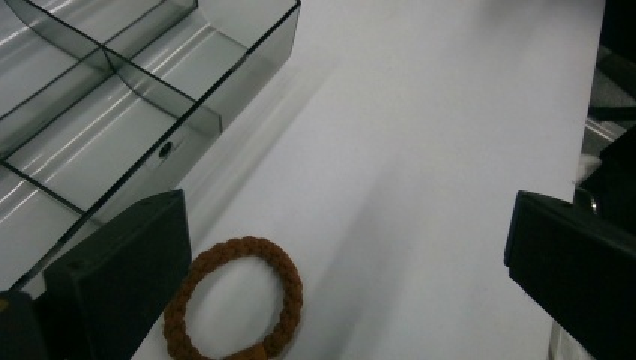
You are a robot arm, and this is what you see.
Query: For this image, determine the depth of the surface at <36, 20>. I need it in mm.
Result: 149 mm
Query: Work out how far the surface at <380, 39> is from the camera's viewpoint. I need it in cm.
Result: 21.3 cm
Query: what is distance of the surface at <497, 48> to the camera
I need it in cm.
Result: 23.3 cm
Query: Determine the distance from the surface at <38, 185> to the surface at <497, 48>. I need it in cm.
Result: 28.1 cm
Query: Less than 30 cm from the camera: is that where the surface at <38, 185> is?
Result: yes
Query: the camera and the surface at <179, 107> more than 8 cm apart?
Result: yes
